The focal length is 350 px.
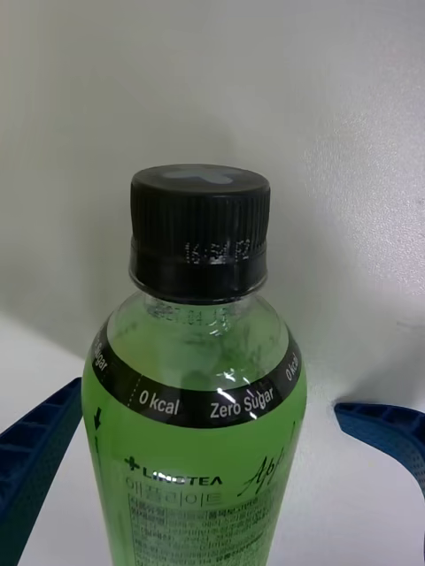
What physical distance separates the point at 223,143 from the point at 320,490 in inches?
6.08

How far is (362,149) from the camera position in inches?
3.59

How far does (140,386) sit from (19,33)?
0.105m

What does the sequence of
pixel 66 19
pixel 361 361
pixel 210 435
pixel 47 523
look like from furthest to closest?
pixel 47 523, pixel 361 361, pixel 66 19, pixel 210 435

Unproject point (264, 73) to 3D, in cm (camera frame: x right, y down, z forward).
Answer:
(1.4, -5.5, 8.9)

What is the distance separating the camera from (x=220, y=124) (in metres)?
0.097

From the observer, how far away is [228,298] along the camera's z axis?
0.072m

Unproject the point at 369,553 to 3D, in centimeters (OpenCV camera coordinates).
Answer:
(8.0, 13.3, 17.1)

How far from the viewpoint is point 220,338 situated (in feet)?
0.253

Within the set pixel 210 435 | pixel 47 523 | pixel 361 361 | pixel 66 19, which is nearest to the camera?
pixel 210 435

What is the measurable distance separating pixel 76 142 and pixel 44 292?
0.210 feet

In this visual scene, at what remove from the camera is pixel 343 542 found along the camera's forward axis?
17.2 cm

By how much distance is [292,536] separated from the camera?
18.0 cm

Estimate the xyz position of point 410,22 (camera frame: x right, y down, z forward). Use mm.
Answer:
(45, -59, 78)

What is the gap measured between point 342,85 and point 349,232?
39 mm

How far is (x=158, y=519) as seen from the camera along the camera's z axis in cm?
8.2

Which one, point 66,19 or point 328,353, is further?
point 328,353

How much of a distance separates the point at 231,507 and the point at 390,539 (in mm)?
132

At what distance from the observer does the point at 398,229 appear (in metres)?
0.098

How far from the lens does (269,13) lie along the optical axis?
8.3 centimetres

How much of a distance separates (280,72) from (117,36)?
0.045 m

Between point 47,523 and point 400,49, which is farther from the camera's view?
point 47,523

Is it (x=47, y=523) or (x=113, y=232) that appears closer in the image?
(x=113, y=232)
